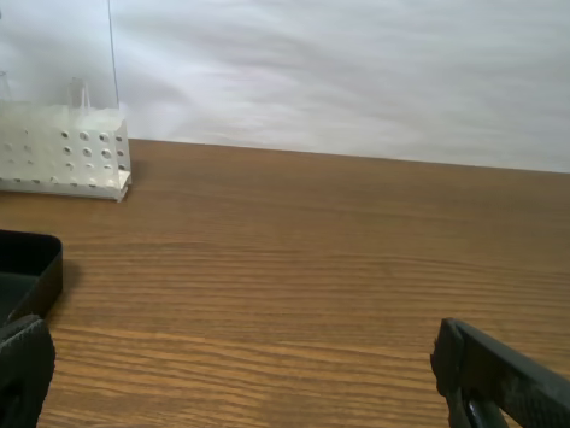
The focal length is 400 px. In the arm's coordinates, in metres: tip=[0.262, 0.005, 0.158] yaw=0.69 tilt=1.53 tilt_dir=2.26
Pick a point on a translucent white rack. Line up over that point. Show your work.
Translucent white rack: at (35, 148)
Where the gripper would land: below the picture
Error right in the picture: about -0.232 m
Error up in the picture: about 0.347 m
Picture right, in the arm's axes = (cos(yaw), sin(yaw)) = (cos(0.69), sin(0.69)) = (0.771, 0.637)
Picture up, in the arm's axes = (-sin(yaw), cos(yaw)) = (-0.637, 0.771)
Move = error right * picture right + error up * picture up = -0.232 * (0.771, 0.637) + 0.347 * (-0.637, 0.771) = (-0.400, 0.120) m
Goal = tip + move = (0.262, 0.005) + (-0.400, 0.120) = (-0.138, 0.125) m
Distance to move = sqrt((-0.400)^2 + 0.120^2) = 0.418 m
Lined up already (within 0.02 m)? 0.418 >= 0.02, so no
